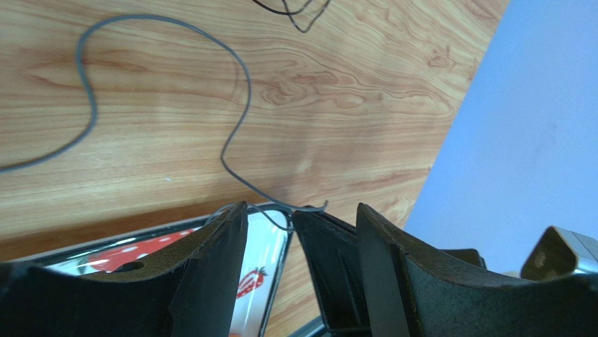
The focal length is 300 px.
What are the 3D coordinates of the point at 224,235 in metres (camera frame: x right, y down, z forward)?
(-0.027, 0.022, 0.104)

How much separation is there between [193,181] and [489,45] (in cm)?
54.9

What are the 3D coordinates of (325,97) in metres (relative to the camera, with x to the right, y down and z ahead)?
(0.020, -0.065, 0.268)

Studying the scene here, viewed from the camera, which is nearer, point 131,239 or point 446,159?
point 131,239

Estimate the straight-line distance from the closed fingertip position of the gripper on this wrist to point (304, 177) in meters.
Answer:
0.153

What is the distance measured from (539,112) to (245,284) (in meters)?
0.520

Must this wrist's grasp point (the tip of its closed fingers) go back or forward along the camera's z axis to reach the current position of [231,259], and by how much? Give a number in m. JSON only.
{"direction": "back", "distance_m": 0.035}

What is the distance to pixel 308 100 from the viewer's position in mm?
254

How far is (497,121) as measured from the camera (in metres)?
0.523

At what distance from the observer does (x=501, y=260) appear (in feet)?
1.777

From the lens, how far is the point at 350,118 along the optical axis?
1.013ft

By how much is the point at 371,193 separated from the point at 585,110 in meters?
0.349

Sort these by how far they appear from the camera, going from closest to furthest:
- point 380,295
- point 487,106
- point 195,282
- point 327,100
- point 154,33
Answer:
point 195,282
point 380,295
point 154,33
point 327,100
point 487,106

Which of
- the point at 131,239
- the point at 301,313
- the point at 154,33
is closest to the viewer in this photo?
the point at 154,33

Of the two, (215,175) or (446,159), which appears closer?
(215,175)

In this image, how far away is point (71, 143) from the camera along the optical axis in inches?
5.96

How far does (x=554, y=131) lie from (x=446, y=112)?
173 millimetres

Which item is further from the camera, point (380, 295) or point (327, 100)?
point (327, 100)

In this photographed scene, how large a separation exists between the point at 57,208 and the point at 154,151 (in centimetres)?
5.7

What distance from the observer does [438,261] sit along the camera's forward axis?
7.8cm

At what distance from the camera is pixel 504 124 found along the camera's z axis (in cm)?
51.8

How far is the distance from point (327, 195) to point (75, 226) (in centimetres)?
23.5

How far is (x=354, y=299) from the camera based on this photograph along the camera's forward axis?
192 mm

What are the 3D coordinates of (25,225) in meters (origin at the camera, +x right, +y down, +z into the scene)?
(-0.142, 0.028, 0.154)

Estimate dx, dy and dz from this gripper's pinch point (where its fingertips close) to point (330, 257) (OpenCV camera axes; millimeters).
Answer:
(18, 37, 48)

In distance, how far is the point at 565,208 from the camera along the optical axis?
47.4 centimetres

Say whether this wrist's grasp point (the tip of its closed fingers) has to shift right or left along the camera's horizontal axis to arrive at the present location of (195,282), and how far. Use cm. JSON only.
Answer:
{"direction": "left", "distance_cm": 2.7}
